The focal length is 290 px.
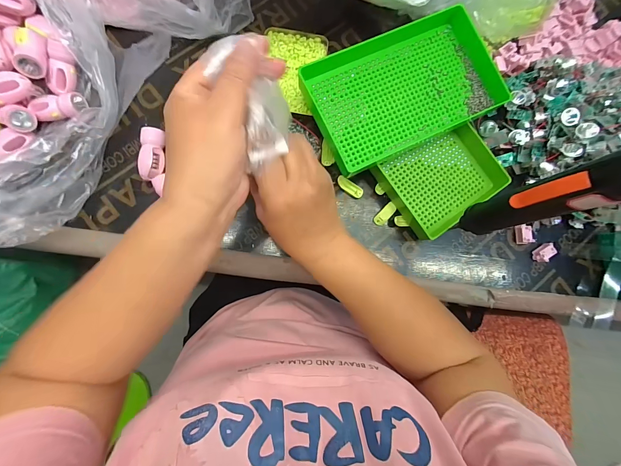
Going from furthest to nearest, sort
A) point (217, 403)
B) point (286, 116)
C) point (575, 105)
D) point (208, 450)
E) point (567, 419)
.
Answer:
point (567, 419) → point (575, 105) → point (286, 116) → point (217, 403) → point (208, 450)

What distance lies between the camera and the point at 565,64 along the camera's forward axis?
0.419 meters

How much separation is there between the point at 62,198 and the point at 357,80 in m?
0.403

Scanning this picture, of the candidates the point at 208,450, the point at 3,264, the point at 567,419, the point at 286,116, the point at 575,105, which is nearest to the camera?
the point at 208,450

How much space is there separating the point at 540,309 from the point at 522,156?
22.4 cm

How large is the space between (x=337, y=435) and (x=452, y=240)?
0.315m

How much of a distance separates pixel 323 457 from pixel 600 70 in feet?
2.167

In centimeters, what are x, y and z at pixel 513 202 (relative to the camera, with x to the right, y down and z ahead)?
(17.4, -2.7, 24.8)

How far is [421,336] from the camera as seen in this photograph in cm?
30.3

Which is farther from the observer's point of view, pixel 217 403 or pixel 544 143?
pixel 544 143

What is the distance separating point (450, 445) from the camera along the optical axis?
0.203 metres

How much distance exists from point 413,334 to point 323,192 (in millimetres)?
177

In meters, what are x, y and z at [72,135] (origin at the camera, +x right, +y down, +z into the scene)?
(-0.282, -0.116, 0.343)

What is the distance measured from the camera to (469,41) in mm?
403

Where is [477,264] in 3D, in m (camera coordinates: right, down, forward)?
(0.245, 0.046, 0.425)

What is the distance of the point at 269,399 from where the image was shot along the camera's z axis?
22.5cm

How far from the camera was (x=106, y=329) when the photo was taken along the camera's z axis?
231mm

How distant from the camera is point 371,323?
0.318 metres

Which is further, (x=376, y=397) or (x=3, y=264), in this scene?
(x=3, y=264)

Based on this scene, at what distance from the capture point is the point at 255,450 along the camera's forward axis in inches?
8.01

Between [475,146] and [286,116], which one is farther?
[475,146]

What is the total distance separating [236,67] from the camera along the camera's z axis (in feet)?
0.688

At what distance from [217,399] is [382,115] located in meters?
0.375
